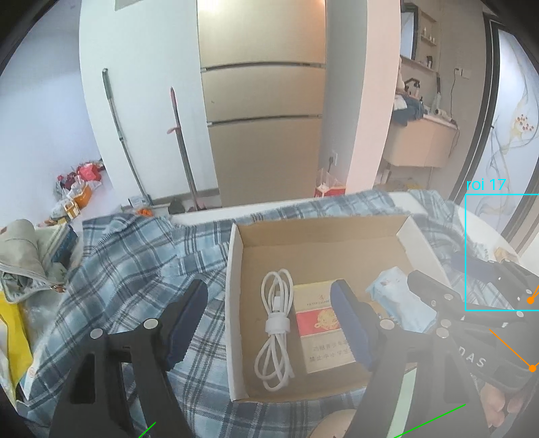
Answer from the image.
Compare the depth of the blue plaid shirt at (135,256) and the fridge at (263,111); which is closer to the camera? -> the blue plaid shirt
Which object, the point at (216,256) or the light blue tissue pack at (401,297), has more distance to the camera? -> the point at (216,256)
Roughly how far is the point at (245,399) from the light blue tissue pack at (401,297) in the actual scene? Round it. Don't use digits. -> fifteen centimetres
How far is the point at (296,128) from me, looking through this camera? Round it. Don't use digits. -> eighty-five centimetres
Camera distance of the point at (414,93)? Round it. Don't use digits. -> one hundred ten centimetres
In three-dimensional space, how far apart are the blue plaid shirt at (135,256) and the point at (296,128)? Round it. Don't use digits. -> eighty-five centimetres
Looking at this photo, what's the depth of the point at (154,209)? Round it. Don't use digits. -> one hundred forty-nine centimetres
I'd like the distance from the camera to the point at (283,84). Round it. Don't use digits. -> seventy centimetres
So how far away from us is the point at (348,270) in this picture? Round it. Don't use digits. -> twenty-three centimetres
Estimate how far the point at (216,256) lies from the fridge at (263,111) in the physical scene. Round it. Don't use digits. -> seventy-four centimetres
